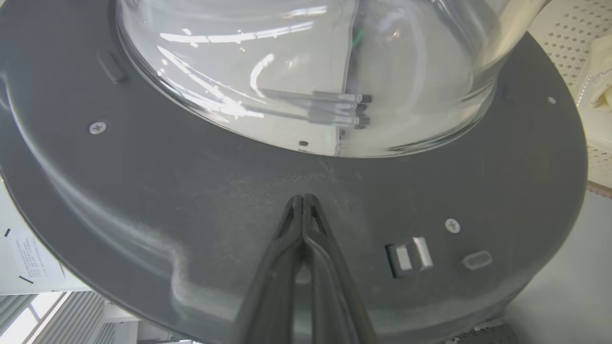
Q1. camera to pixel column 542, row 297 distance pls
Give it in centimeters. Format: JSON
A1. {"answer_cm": 39.9}

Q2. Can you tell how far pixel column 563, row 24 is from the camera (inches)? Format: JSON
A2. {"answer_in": 15.5}

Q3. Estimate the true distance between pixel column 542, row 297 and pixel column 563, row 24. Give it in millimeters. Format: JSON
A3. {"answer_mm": 491}

